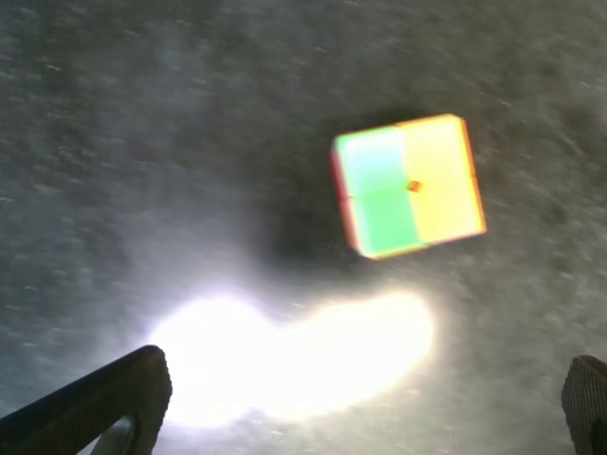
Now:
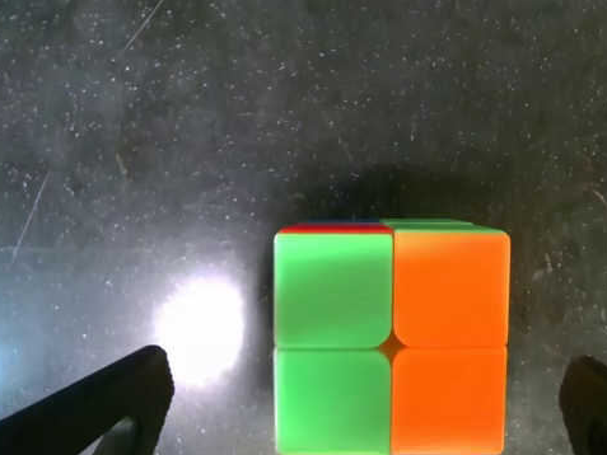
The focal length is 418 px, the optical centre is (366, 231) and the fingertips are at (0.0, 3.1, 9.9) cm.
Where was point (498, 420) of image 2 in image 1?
[474, 211]
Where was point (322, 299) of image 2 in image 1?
[368, 166]
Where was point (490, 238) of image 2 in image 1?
[448, 117]
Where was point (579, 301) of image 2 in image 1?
[509, 169]
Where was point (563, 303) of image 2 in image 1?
[500, 172]
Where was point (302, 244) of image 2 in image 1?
[352, 139]
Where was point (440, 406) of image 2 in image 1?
[443, 210]
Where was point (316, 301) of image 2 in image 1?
[365, 168]
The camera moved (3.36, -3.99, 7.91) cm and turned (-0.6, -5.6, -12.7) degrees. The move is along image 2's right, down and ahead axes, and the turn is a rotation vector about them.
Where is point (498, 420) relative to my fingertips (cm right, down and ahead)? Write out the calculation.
Match in image 1: (474, 211)
Lens distortion: small
With the camera's turn undone = (474, 211) rotated by (0.6, 5.6, 12.7) degrees = (521, 236)
Parallax in y = 236 − 420 = -184 px
Pixels from centre = 236 − 231 = 5 px
Depth = (focal length × move down − pixels from centre × move ahead) / parallax = (418 × (-3.99) − 5 × 7.91) / (-184) = (-1667.82 − 39.55) / (-184) = -1707.37 / (-184) = 9.3 cm
Right of the camera = (x − centre x) × depth / focal length = (498 − 366) × 9.3 / 418 = 2.9 cm
Down from the camera = (y − centre y) × depth / focal length = (420 − 231) × 9.3 / 418 = 4.2 cm
From the fingertips = (right, down, depth) − fingertips = (2.9, 4.2, 9.3) − (0.0, 3.1, 9.9) = (2.9, 1.1, -0.6) cm
Is that point where the fingertips would close? maybe
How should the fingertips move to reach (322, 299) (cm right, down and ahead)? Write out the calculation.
Match in image 1: (368, 166)
Lens distortion: small
With the camera's turn undone = (368, 166) rotated by (0.6, 5.6, 12.7) degrees = (424, 168)
Parallax in y = 168 − 299 = -131 px
Pixels from centre = 168 − 231 = -63 px
Depth = (focal length × move down − pixels from centre × move ahead) / parallax = (418 × (-3.99) − (-63) × 7.91) / (-131) = (-1667.82 − (-498.33)) / (-131) = -1169.49 / (-131) = 8.9 cm
Right of the camera = (x − centre x) × depth / focal length = (322 − 366) × 8.9 / 418 = -0.9 cm
Down from the camera = (y − centre y) × depth / focal length = (299 − 231) × 8.9 / 418 = 1.4 cm
From the fingertips = (right, down, depth) − fingertips = (-0.9, 1.4, 8.9) − (0.0, 3.1, 9.9) = (-0.9, -1.7, -1.0) cm
Is that point where the fingertips would close? no
